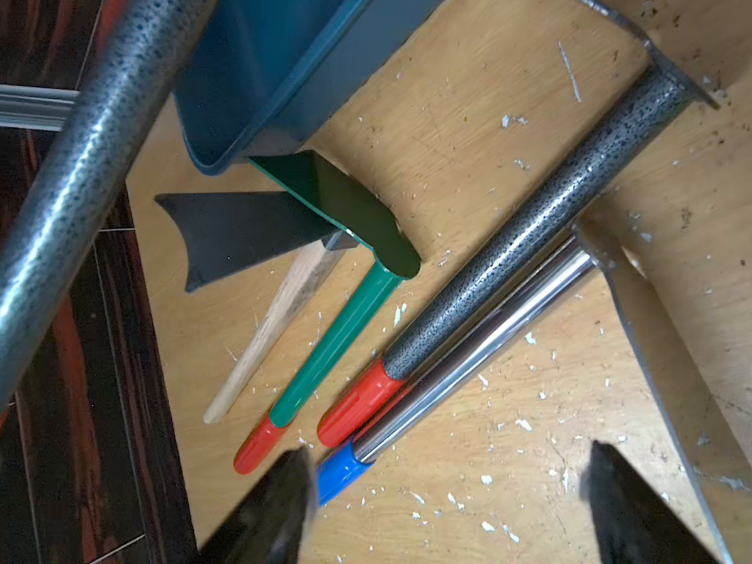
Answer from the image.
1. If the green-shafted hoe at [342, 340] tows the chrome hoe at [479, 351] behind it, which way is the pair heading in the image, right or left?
left
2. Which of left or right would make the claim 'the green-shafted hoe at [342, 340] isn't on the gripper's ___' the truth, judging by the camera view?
right
